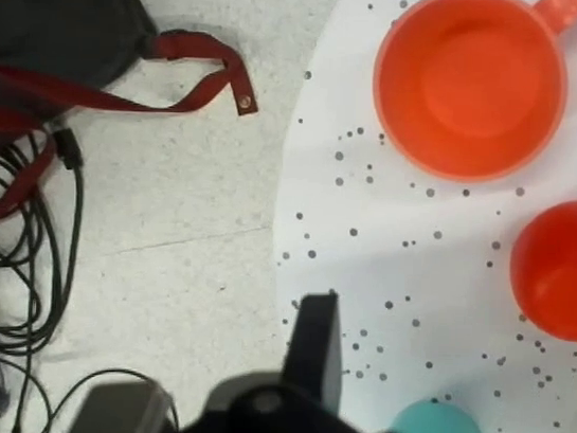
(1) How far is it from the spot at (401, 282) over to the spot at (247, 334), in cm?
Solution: 67.8 centimeters.
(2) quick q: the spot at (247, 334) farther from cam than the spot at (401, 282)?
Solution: Yes.
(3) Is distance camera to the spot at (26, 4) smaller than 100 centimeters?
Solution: Yes.
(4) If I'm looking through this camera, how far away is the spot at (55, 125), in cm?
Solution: 96.8 centimeters.
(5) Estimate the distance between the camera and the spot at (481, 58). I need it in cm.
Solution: 26.2 centimeters.
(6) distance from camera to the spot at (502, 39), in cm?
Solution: 25.6 centimeters.
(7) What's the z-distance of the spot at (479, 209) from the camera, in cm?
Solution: 27.9 centimeters.
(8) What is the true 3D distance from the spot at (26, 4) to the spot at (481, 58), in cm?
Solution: 58.0 centimeters.
